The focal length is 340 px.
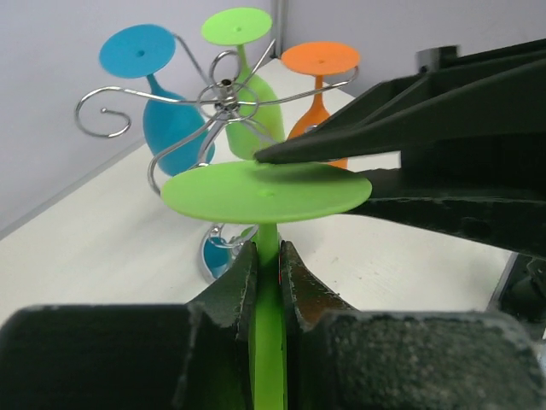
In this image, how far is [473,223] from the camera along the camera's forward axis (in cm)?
11.7

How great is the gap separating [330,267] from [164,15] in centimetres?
55.7

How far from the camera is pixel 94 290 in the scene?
530 mm

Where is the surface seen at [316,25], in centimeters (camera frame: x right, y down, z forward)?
(10.7, -44.8, 81.4)

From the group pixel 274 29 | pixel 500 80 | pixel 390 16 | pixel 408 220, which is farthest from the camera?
pixel 274 29

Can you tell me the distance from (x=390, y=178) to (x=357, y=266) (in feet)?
1.490

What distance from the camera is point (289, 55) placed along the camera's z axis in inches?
12.86

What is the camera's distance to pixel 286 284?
0.325ft

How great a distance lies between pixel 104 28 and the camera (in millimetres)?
552

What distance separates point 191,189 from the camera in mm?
123

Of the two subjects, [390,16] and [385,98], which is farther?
[390,16]

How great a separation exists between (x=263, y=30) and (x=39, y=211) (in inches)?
21.42

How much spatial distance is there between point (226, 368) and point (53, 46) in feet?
2.048

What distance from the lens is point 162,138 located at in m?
0.396

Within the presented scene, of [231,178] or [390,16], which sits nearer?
[231,178]

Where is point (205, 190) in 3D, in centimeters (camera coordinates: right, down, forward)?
(-2.5, -0.7, 12.2)

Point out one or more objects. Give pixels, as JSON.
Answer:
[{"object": "unfilled scroll", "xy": [102, 115]}]

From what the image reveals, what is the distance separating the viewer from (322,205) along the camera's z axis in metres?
0.110
